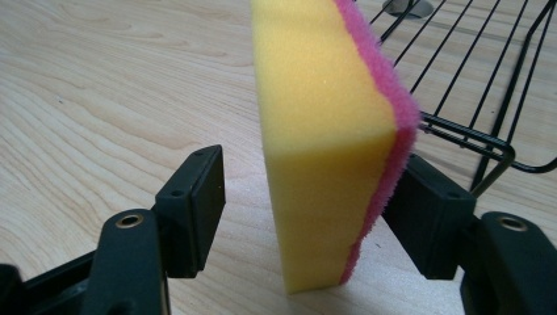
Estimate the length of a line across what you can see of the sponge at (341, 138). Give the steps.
Physical size: about 2.8 cm
Endpoints: (263, 147), (416, 131)
Size in pixels = sqrt((416 - 263)^2 + (147 - 131)^2) = 154 px
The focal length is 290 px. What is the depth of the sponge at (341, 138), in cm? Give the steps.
Depth = focal length * physical size / size in pixels = 290 * 2.8 / 154 = 5.3 cm
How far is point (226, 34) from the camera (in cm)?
28.7
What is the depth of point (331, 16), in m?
0.074
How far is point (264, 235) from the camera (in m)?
0.154
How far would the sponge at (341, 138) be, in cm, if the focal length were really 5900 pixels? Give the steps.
Depth = focal length * physical size / size in pixels = 5900 * 2.8 / 154 = 107.3 cm
